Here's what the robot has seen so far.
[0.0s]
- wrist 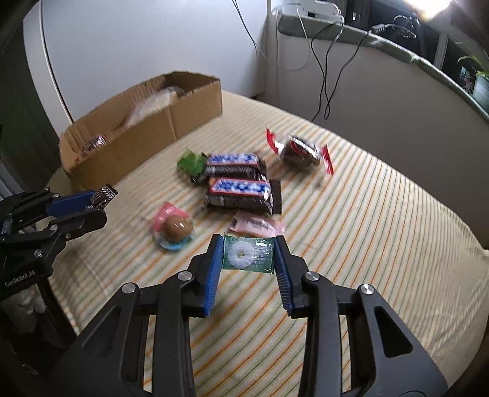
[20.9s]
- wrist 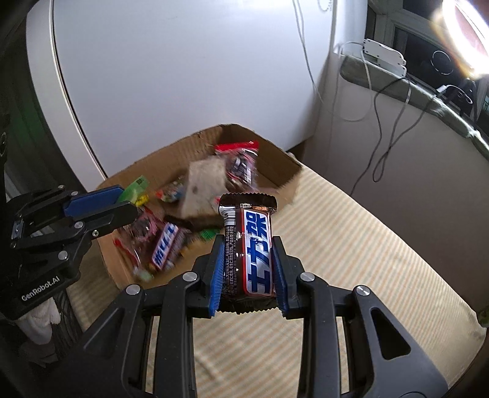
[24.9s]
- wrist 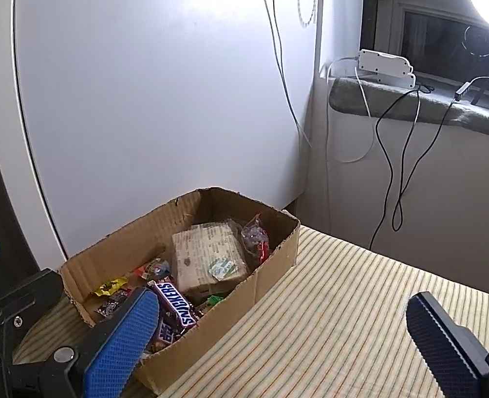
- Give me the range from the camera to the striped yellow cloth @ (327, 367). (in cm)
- around 25.2 cm
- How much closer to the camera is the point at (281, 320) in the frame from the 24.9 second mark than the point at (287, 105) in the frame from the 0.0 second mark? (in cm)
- 31.9 cm
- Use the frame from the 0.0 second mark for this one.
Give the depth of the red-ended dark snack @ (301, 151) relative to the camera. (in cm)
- around 19.9 cm
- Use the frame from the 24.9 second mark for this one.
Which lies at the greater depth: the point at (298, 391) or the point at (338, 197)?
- the point at (338, 197)
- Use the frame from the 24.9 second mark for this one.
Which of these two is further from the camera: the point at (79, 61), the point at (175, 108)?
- the point at (175, 108)
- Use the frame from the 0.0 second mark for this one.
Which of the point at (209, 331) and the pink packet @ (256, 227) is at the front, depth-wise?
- the point at (209, 331)
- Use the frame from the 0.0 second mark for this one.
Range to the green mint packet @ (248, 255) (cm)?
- around 11.3 cm
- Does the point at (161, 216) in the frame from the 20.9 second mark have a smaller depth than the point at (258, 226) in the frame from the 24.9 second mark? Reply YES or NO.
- YES
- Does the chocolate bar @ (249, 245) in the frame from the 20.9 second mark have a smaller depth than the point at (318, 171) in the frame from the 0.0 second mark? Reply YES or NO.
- YES
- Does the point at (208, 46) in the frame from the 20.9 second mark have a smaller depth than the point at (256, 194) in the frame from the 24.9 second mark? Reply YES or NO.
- YES
